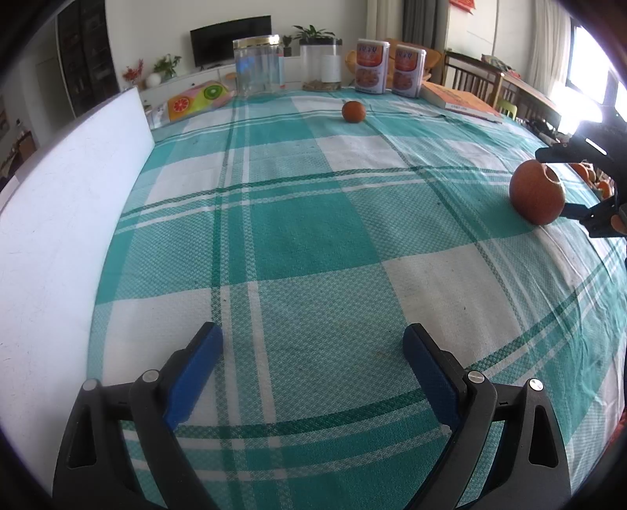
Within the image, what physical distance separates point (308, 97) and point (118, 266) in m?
0.39

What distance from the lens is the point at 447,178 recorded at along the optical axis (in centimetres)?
20.0

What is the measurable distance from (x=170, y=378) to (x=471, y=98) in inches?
28.76

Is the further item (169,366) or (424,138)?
(424,138)

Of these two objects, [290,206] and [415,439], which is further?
[290,206]

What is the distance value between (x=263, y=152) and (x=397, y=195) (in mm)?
139

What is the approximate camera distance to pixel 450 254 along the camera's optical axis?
0.14 m

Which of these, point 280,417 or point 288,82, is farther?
point 288,82

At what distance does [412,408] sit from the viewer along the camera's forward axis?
9.0cm

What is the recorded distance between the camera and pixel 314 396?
0.10m

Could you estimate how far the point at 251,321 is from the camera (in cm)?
11.9

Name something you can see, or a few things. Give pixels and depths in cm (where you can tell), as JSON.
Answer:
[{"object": "small orange", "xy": [352, 111], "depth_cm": 26.4}, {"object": "white board", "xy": [59, 219]}, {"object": "glass jar", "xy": [257, 65]}, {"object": "apple", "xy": [536, 198]}, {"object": "fruit-print packet", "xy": [196, 100], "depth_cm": 31.8}, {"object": "orange book", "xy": [463, 102], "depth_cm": 36.9}]

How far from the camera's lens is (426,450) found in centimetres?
7.5

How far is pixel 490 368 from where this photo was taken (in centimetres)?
9.5

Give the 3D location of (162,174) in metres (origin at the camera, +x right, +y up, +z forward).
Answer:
(-0.160, 0.091, 0.214)

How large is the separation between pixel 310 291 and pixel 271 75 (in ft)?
1.36

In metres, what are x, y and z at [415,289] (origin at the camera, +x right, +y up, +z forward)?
(0.060, -0.017, 0.129)

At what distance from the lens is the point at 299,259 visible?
0.14m
